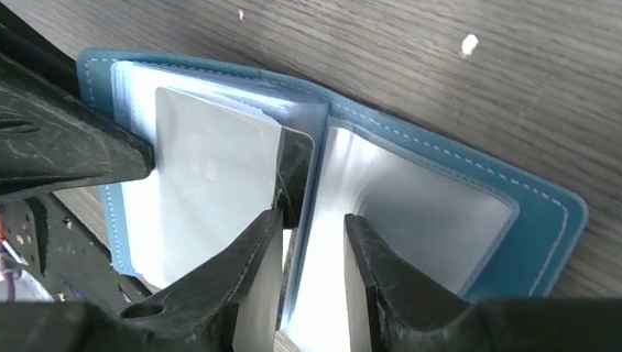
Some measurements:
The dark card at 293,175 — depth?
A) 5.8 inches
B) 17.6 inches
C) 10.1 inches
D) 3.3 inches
A
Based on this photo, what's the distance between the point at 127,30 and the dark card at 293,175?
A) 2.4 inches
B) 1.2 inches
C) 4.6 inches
C
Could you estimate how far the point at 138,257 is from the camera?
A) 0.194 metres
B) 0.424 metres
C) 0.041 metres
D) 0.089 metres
A
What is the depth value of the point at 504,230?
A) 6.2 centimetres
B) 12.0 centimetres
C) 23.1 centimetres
B
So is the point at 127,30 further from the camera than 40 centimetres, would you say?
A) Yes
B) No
B
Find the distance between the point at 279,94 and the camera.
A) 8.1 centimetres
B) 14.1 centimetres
B
